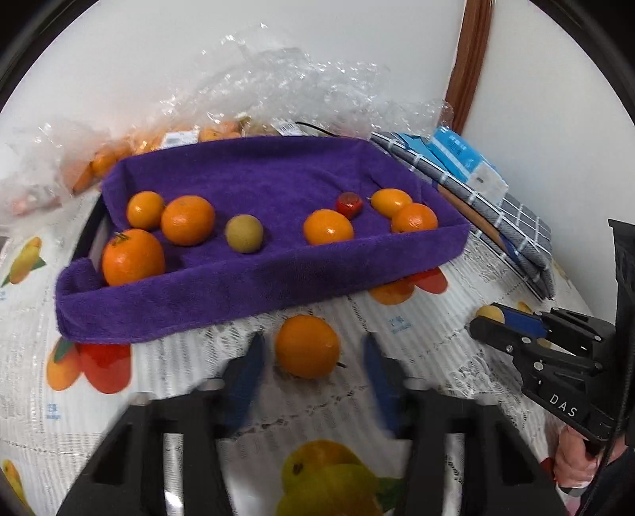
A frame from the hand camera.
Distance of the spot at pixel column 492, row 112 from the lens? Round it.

39 cm

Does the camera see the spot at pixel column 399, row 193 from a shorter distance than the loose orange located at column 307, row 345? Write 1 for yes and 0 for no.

0

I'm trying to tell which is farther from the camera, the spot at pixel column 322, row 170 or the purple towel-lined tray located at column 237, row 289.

the spot at pixel column 322, row 170

